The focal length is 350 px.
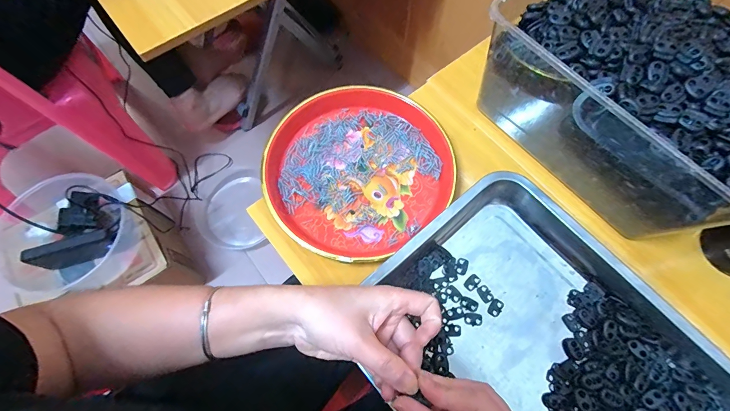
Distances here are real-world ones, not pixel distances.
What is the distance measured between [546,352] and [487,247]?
0.406 feet

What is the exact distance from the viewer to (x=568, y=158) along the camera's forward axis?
1.353 feet

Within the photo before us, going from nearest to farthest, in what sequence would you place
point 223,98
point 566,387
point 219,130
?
point 566,387 → point 223,98 → point 219,130

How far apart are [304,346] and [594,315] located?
0.311 m

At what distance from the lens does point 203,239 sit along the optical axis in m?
0.963

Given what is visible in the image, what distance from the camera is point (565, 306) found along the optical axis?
389 mm

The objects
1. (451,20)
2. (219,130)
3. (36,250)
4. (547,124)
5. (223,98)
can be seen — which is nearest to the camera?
(547,124)

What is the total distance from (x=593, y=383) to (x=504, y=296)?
113mm

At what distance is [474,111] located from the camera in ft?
1.612

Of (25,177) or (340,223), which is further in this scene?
(25,177)

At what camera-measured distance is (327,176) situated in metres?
0.436

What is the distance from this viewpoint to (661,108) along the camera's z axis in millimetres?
326

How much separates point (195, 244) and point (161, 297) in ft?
2.333

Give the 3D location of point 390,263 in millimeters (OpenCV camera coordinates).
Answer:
(26, 60, 360)

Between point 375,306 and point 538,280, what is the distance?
229 mm

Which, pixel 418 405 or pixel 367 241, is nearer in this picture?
pixel 418 405

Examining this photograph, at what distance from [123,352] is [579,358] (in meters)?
0.424

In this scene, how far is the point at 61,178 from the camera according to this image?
0.751 meters

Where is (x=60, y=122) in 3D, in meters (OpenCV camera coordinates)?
(-0.679, -0.185, 0.782)

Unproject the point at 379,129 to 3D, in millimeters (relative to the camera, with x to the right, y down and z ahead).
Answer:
(19, -100, 464)

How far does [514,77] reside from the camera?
398 millimetres

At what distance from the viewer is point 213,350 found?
283 millimetres

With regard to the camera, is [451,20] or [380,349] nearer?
[380,349]
